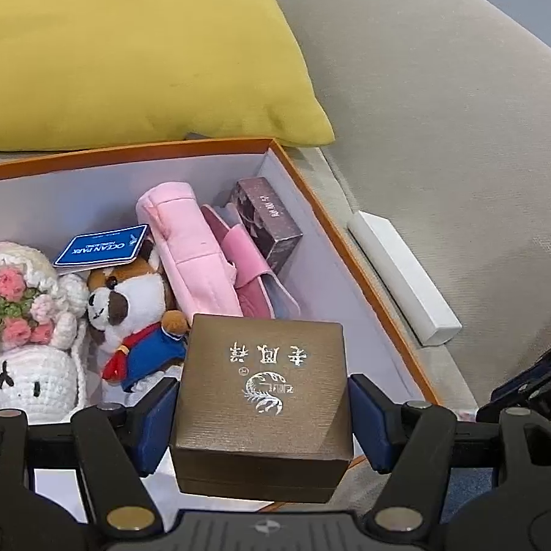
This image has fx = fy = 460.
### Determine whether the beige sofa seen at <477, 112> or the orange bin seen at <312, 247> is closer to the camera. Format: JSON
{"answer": "orange bin"}

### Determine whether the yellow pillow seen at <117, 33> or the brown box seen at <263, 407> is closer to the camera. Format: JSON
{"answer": "brown box"}

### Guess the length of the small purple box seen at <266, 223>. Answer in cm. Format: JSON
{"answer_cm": 6.2}

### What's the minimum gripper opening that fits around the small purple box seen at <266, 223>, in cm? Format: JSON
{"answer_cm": 3.0}

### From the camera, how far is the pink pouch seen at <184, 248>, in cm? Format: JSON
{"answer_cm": 27.1}

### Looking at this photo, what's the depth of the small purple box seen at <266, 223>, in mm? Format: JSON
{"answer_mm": 297}

